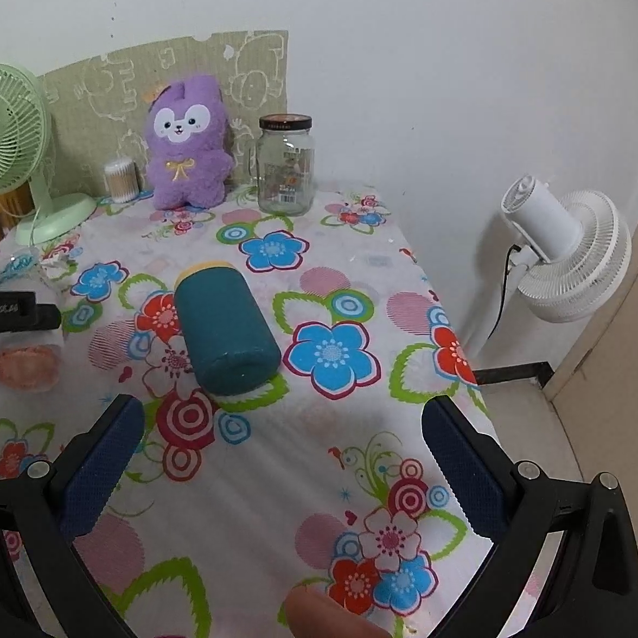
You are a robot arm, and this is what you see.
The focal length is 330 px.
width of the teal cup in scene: 6.3 centimetres
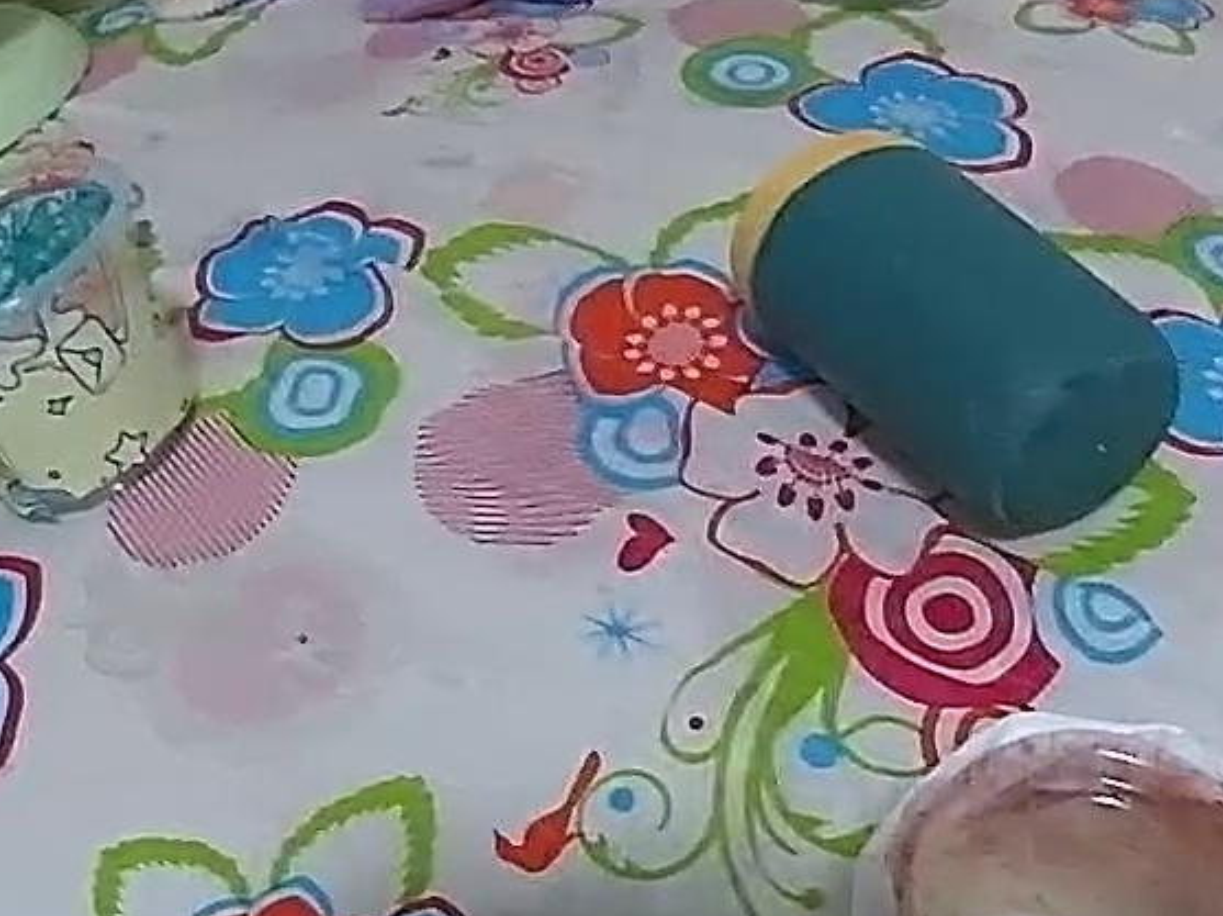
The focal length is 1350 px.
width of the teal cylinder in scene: 6.7 centimetres
